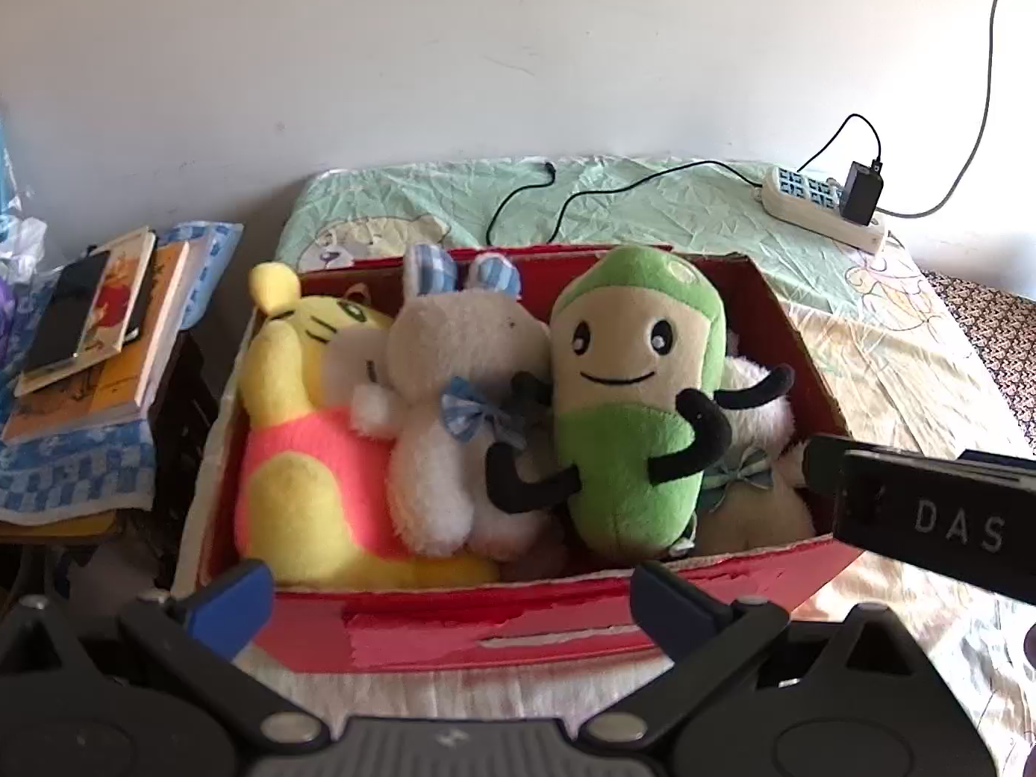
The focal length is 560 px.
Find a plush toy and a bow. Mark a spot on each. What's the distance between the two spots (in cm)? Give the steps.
Plush toy: at (312, 512), depth ≈ 17.0 cm
Bow: at (461, 404), depth ≈ 22.0 cm
Difference across the image ≈ 6.0 cm
Depth difference = 22.0 - 17.0 = 5.0 cm
Distance = √(difference across the image² + depth difference²) = √(6.0² + 5.0²) = 7.8 cm
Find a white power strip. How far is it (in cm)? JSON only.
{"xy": [793, 198], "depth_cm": 51.8}
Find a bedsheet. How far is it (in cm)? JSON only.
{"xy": [909, 384], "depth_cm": 38.8}
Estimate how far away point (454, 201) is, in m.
0.570
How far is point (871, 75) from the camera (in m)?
0.478
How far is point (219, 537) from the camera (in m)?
0.199
